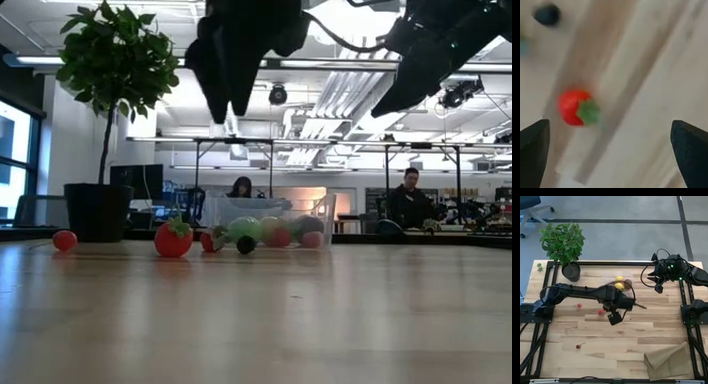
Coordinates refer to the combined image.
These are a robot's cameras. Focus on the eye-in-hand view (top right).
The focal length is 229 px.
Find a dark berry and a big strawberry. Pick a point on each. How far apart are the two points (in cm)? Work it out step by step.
Dark berry: at (547, 15), depth ≈ 21.7 cm
Big strawberry: at (578, 107), depth ≈ 22.8 cm
Offset in the image plane ≈ 9.3 cm
Depth offset = 22.8 - 21.7 = 1.1 cm
Total distance = √(offset in the image plane² + depth offset²) = √(9.3² + 1.1²) = 9.4 cm
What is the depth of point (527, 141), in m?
0.078
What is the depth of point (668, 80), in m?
0.242
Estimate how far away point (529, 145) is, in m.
0.077
